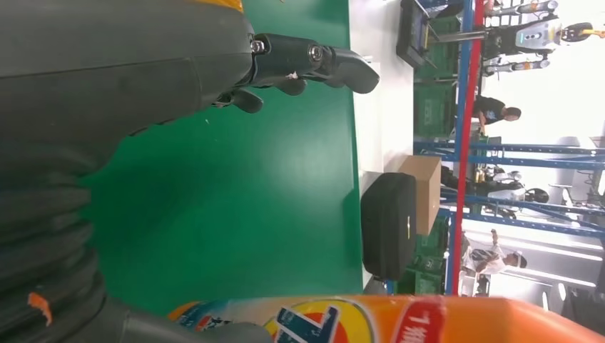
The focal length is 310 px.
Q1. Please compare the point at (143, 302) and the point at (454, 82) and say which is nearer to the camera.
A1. The point at (143, 302).

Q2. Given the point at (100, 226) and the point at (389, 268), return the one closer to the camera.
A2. The point at (100, 226).

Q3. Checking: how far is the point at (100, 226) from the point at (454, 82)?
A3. Approximately 86.8 inches.

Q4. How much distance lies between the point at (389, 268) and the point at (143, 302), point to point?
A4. Approximately 26.0 inches.

